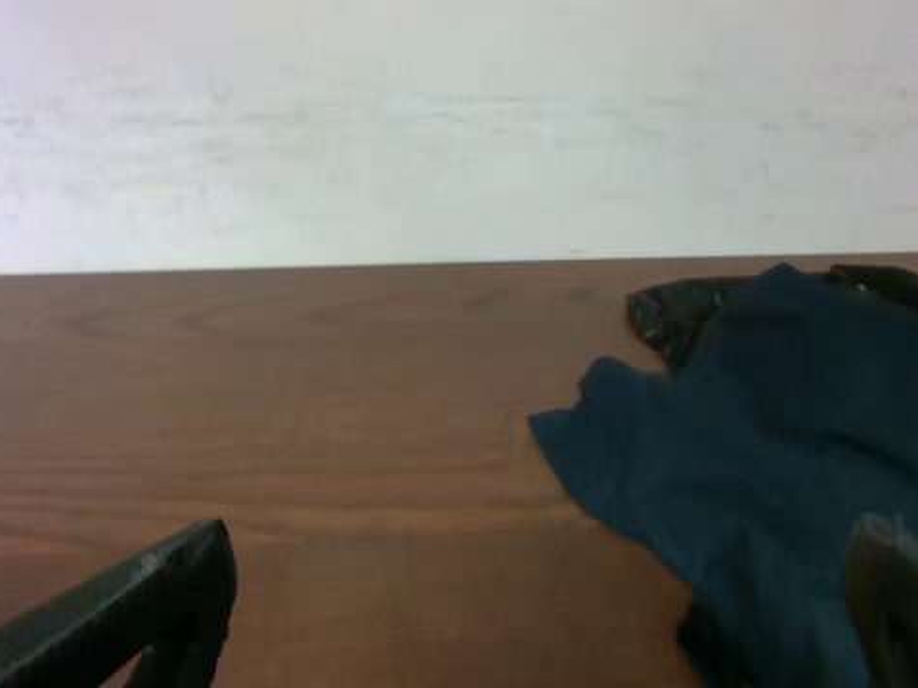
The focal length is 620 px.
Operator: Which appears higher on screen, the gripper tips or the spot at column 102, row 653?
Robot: The gripper tips.
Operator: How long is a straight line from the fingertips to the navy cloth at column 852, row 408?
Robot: About 30cm.
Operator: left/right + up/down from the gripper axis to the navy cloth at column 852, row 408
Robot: Right: 17cm; down: 10cm.
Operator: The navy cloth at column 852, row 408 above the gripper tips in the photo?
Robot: Yes.
